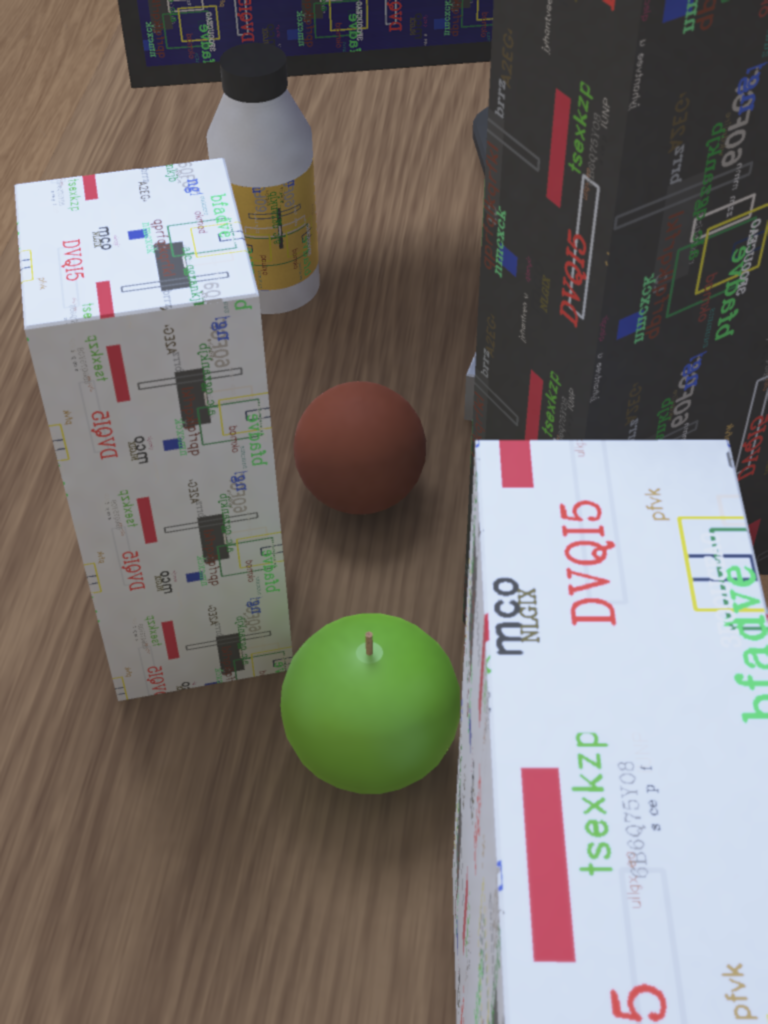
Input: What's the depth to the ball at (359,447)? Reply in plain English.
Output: The depth is 57.4cm.
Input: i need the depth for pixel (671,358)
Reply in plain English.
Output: About 42.7cm from the camera.
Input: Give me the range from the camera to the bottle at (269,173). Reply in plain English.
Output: It's roughly 64.9cm from the lens.
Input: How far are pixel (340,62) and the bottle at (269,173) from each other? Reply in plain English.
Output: Roughly 8.8cm.
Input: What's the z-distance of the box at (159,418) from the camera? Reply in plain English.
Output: The depth is 44.7cm.
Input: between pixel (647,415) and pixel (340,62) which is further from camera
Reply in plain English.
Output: Pixel (340,62) is further.
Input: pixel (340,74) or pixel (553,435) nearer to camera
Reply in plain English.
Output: Pixel (553,435) is the nearer one.
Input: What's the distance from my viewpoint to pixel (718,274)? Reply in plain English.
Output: Its depth is about 41.3cm.
